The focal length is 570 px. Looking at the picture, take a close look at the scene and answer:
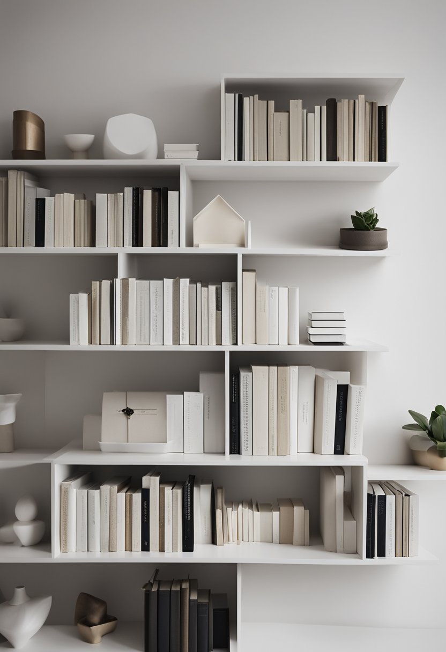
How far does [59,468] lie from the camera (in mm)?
2037

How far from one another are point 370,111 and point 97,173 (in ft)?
3.44

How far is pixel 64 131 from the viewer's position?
2270 mm

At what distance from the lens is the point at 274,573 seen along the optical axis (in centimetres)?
226

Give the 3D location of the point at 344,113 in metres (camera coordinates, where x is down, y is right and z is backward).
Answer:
(-0.78, 0.44, -2.09)

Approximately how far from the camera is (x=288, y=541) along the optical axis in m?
2.12

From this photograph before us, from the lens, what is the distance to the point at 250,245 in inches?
80.7

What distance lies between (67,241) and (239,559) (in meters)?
1.28

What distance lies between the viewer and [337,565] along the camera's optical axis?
226cm

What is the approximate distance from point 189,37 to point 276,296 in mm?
1101

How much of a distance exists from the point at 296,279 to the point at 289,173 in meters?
0.41

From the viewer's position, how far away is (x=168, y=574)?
89.2 inches

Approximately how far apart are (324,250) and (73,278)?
991 mm

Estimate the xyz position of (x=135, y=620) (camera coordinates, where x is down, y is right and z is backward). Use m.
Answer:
(1.17, -0.34, -2.26)

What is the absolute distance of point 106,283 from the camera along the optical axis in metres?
2.04

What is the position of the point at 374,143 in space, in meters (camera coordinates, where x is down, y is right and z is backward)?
(-0.67, 0.56, -2.10)

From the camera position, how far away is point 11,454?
7.17 ft

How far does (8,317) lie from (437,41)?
2020 mm
